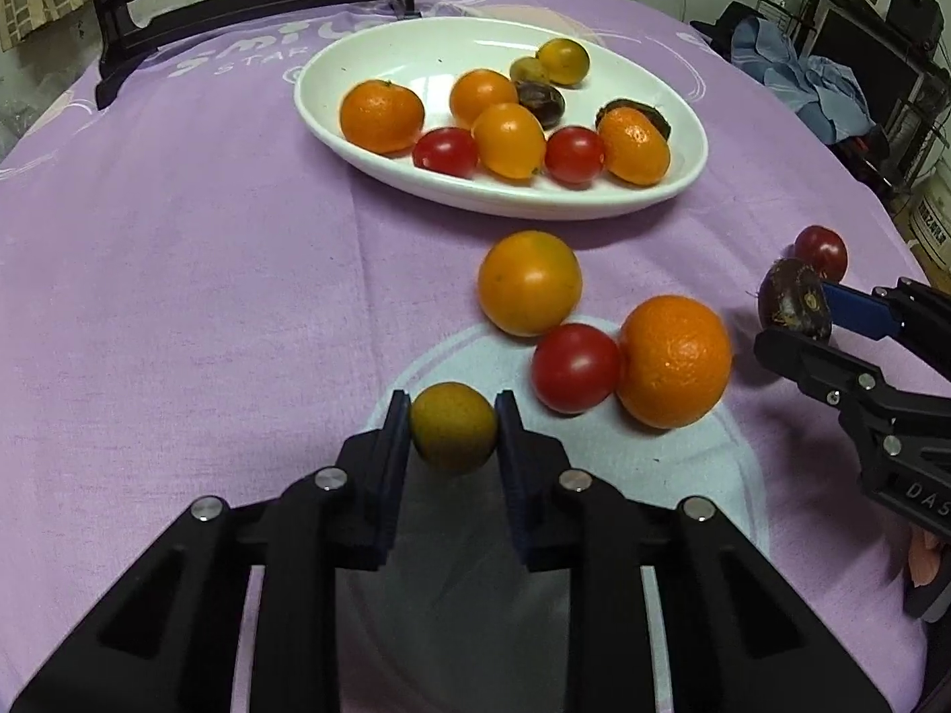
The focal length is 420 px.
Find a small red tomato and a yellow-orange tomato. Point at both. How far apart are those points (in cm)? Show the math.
Small red tomato: pixel (576, 359), depth ~ 12.5 cm
Yellow-orange tomato: pixel (530, 274), depth ~ 13.4 cm
Offset in the image plane ~ 3.0 cm
Depth offset = 13.4 - 12.5 = 0.9 cm
Distance = sqrt(offset in the image plane**2 + depth offset**2) = sqrt(3.0**2 + 0.9**2) = 3.1 cm
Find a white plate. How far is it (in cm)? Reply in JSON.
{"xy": [418, 53], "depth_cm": 28.9}
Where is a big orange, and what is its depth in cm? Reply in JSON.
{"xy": [672, 341], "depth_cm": 11.4}
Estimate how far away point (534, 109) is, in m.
0.218
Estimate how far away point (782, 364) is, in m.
0.115
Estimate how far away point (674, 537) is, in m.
0.060
